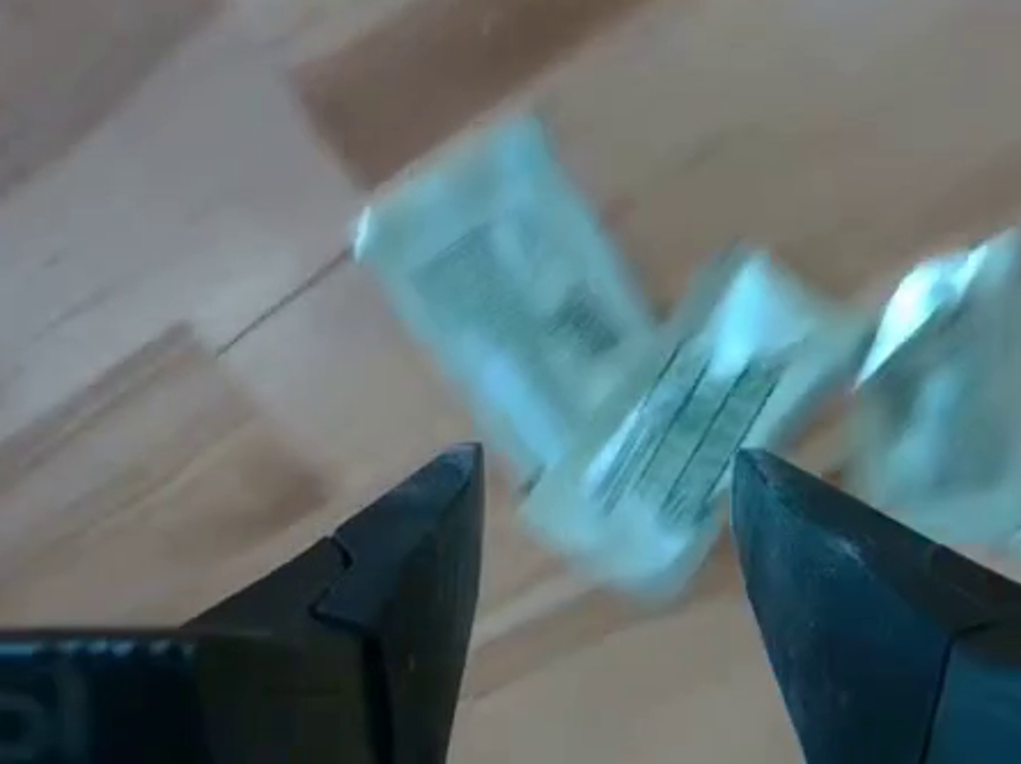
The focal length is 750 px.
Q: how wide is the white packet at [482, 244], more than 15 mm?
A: Yes
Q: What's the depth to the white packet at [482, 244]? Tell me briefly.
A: Depth: 124 mm.
